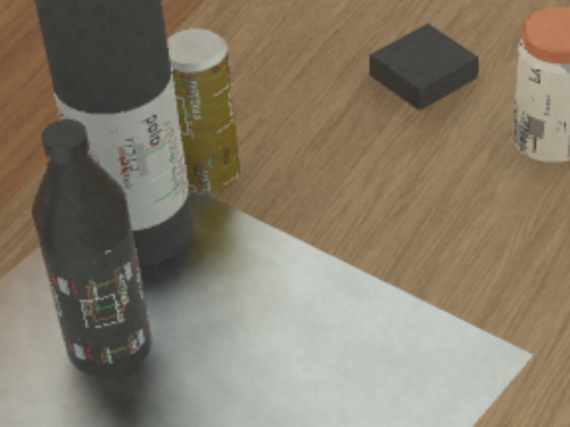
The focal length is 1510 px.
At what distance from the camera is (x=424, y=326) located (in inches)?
44.59

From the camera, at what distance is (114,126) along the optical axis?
1.100 meters

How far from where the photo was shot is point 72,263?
103.5 cm

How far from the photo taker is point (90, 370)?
1113 mm

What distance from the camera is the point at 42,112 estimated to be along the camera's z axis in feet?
5.706

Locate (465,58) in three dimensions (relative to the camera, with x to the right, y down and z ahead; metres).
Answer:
(0.158, -0.135, 1.329)

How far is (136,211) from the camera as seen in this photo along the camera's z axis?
1.158 meters

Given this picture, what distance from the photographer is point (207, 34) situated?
46.91 inches

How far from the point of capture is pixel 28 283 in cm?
119.2

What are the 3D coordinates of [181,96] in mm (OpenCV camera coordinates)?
(-80, -91, 1185)

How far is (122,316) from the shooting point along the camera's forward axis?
1081mm
